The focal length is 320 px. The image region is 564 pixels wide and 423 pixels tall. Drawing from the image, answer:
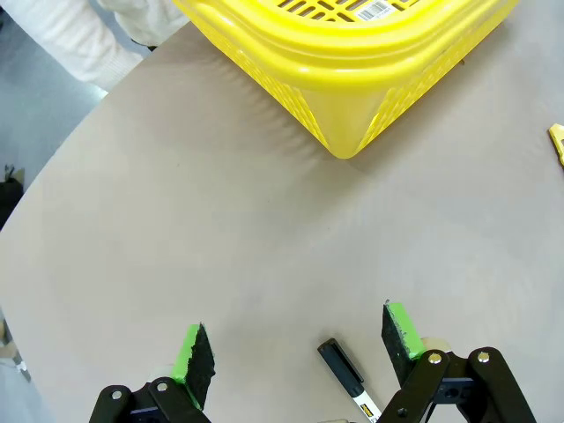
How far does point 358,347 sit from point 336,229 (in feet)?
0.31

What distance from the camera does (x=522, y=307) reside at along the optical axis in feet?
0.68

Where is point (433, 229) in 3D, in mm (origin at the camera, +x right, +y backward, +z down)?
(120, -231, 12)

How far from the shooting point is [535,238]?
0.21m

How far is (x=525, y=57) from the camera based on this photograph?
0.23 m

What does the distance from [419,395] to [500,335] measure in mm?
203

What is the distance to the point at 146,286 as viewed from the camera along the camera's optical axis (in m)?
0.26

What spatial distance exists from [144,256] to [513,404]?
0.28 m

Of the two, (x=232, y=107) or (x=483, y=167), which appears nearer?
(x=483, y=167)

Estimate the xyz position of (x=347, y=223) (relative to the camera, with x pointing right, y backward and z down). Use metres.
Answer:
(0.052, -0.243, 0.007)

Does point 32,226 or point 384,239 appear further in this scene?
point 32,226

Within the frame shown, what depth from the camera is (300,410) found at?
0.23 m

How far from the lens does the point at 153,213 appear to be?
271mm

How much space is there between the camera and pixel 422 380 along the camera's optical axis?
80 millimetres

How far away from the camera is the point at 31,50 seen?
1687 mm

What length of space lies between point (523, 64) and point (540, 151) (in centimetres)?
9.7

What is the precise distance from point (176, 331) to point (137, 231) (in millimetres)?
97

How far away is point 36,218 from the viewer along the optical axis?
0.985ft

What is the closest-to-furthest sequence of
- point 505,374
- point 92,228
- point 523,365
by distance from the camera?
1. point 505,374
2. point 523,365
3. point 92,228

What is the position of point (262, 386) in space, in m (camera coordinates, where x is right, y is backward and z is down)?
(-0.015, -0.234, 0.141)

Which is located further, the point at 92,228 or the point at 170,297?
the point at 92,228

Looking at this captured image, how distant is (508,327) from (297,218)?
205 millimetres

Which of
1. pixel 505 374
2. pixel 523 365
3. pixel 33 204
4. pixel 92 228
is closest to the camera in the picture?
pixel 505 374
